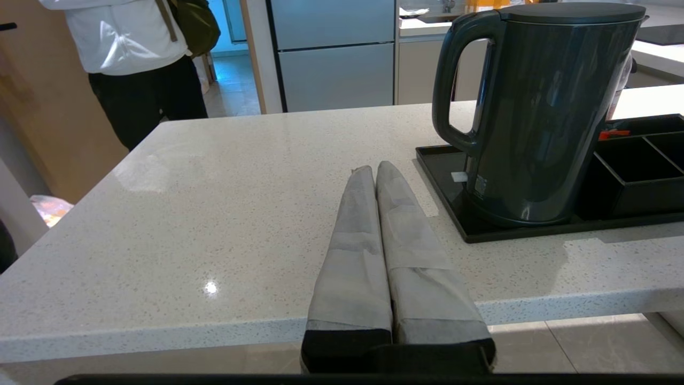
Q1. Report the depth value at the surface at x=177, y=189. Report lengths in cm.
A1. Its depth is about 57.1 cm.

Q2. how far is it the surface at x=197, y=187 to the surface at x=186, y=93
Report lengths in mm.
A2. Just about 1220 mm.

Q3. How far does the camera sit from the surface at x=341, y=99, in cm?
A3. Its depth is about 212.4 cm.

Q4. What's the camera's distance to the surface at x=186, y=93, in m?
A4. Depth: 1.588 m.

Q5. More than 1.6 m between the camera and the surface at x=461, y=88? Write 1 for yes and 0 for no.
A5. 1

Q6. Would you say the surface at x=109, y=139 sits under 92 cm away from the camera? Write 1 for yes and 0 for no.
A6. 0

